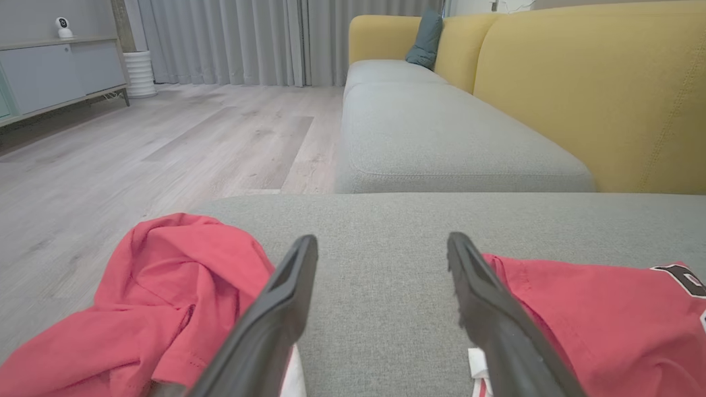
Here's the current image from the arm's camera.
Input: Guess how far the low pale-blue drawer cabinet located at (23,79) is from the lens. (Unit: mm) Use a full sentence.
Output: Looking through the camera, the low pale-blue drawer cabinet located at (23,79) is about 1847 millimetres away.
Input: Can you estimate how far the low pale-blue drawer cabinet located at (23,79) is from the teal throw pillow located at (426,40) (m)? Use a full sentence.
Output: The distance separating the teal throw pillow located at (426,40) and the low pale-blue drawer cabinet located at (23,79) is roughly 2.371 metres.
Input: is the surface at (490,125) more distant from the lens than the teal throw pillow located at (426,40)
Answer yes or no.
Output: no
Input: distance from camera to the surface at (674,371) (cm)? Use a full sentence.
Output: Measured from the camera, the surface at (674,371) is 17.0 centimetres away.
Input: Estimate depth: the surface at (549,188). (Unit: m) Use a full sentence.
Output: The camera is separated from the surface at (549,188) by 0.662 metres.
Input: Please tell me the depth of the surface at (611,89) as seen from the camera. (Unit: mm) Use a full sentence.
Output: The surface at (611,89) lies at roughly 689 millimetres from the camera.
